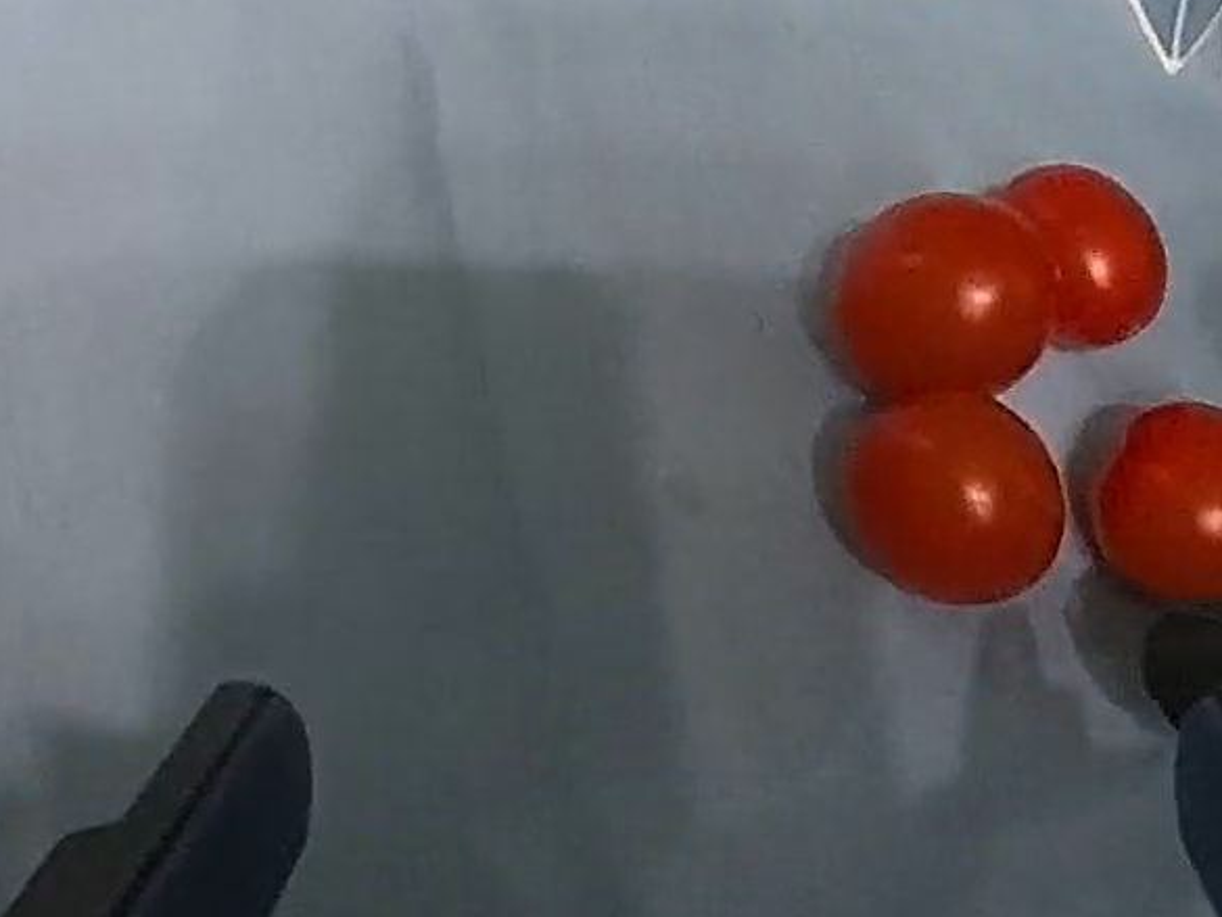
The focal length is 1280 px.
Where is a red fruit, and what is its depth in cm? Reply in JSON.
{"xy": [1099, 234], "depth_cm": 18.7}
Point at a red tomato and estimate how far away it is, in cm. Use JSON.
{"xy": [949, 489], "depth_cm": 15.8}
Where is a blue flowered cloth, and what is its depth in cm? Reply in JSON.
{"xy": [113, 36], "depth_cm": 18.6}
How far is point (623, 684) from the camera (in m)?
0.154
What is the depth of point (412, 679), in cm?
14.8
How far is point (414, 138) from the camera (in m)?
0.191
